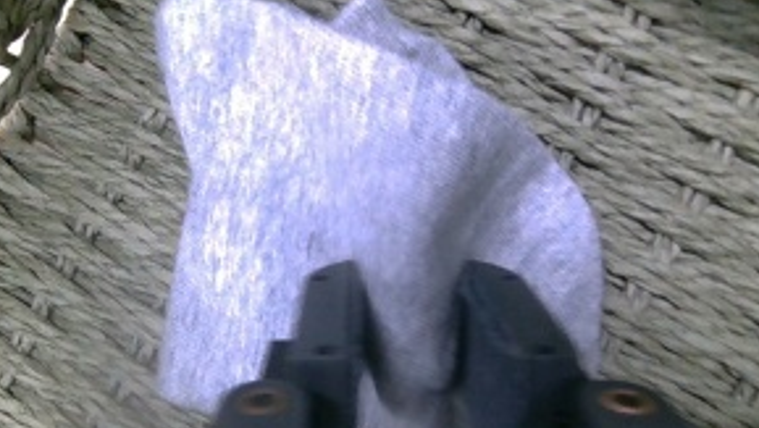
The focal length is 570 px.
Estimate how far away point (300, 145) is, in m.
0.096
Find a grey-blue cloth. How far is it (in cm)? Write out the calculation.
Location: (311, 190)
Endpoints: (182, 238), (597, 238)
Size in the image = 597 - 182 = 415 px
Actual size: about 7.4 cm
Depth = focal length * actual size / size in the image = 570 * 7.4 / 415 = 10.2 cm
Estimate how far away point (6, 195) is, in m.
0.129
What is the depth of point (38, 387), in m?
0.127
